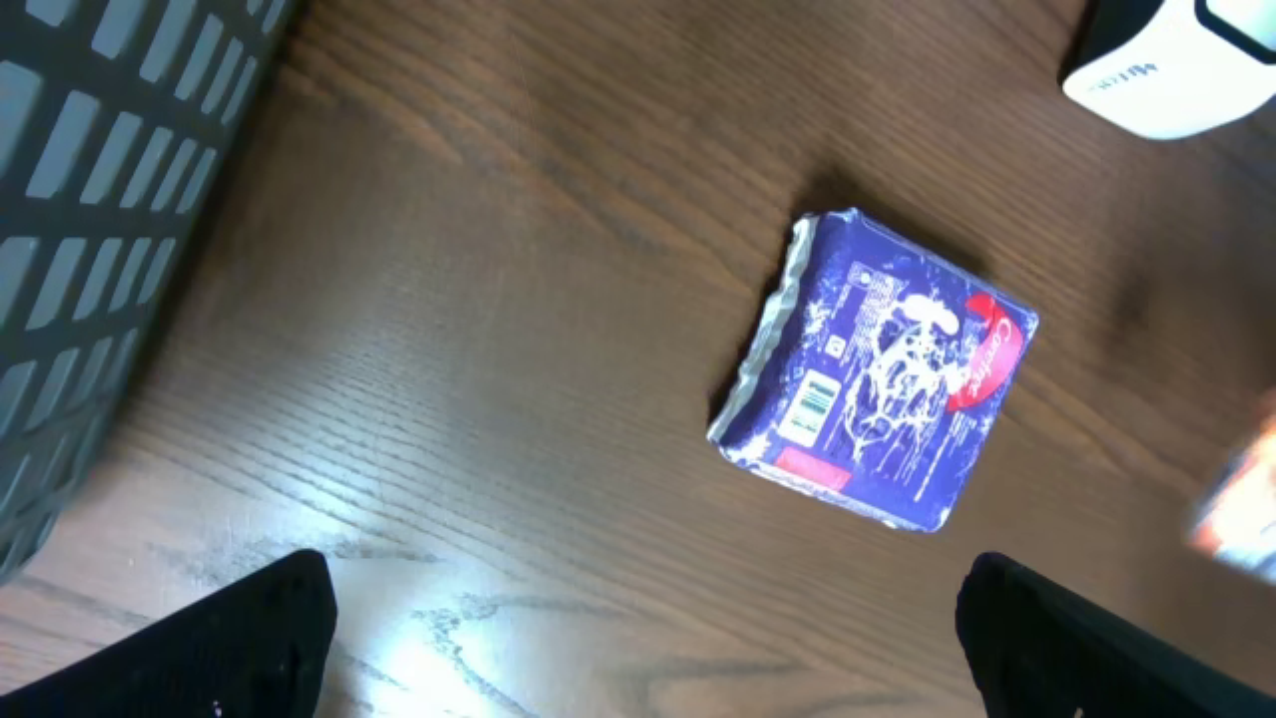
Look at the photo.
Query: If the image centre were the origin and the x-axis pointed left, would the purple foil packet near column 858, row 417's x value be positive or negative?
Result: negative
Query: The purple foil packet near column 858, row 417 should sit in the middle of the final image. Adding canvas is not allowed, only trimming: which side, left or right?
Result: left
